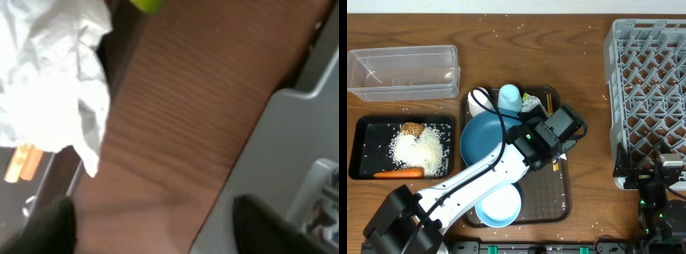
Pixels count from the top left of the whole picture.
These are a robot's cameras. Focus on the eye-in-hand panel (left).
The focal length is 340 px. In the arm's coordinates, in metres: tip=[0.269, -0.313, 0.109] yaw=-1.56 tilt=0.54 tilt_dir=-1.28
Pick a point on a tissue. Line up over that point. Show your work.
Tissue: at (31, 49)
Where the gripper would land: (66, 114)
Error right in the picture ≈ -0.012 m
Error up in the picture ≈ 0.031 m
Picture right, in the arm's axes = (cos(yaw), sin(yaw)) = (cos(-1.56), sin(-1.56)) = (0.011, -1.000)
Picture up, in the arm's axes = (-sin(yaw), cos(yaw)) = (1.000, 0.011)
Move = error right × picture right + error up × picture up = -0.012 × (0.011, -1.000) + 0.031 × (1.000, 0.011) = (0.031, 0.012) m
Goal = tip + move = (0.269, -0.313) + (0.031, 0.012) = (0.300, -0.301) m
Length of the move = √(0.031² + 0.012²) = 0.033 m
Lined up before moving (within 0.02 m)? 0.033 ≥ 0.02, so no
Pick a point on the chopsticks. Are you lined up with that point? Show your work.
Chopsticks: at (21, 163)
Where the gripper would land: (66, 114)
Error right in the picture ≈ -0.020 m
Error up in the picture ≈ -0.034 m
Picture right, in the arm's axes = (cos(yaw), sin(yaw)) = (cos(-1.56), sin(-1.56)) = (0.011, -1.000)
Picture up, in the arm's axes = (-sin(yaw), cos(yaw)) = (1.000, 0.011)
Move = error right × picture right + error up × picture up = -0.020 × (0.011, -1.000) + (-0.034) × (1.000, 0.011) = (-0.034, 0.020) m
Goal = tip + move = (0.269, -0.313) + (-0.034, 0.020) = (0.235, -0.293) m
Length of the move = √((-0.034)² + 0.020²) = 0.039 m
Lined up (within 0.02 m)? 0.039 ≥ 0.02, so no
